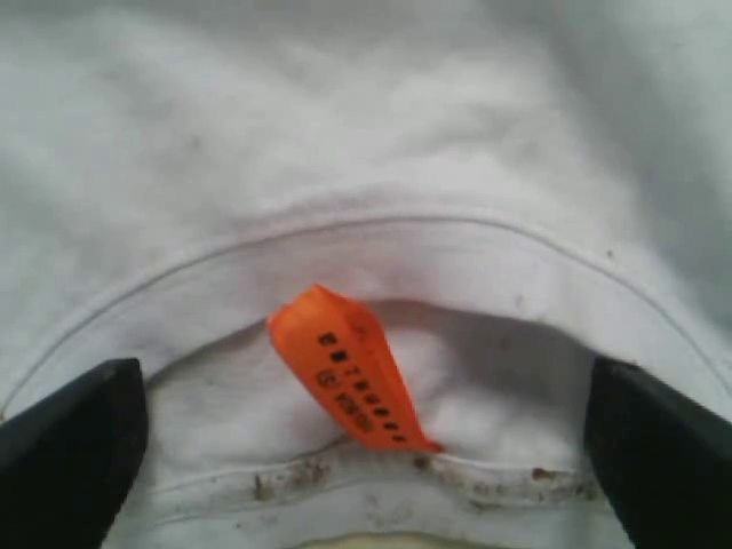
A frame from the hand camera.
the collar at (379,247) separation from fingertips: 3cm.
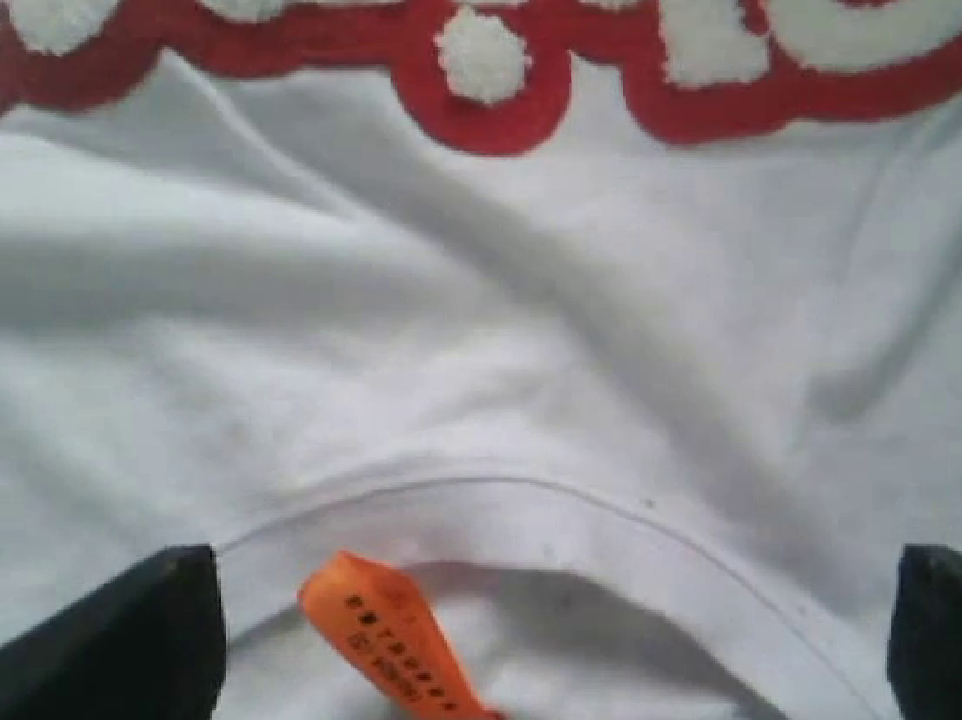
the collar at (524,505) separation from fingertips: 6cm.
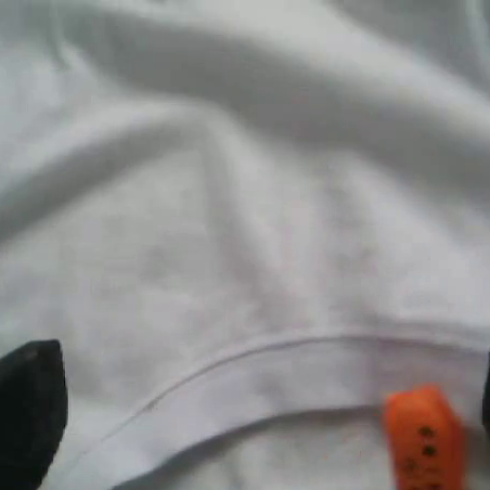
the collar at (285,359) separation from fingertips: 4cm.
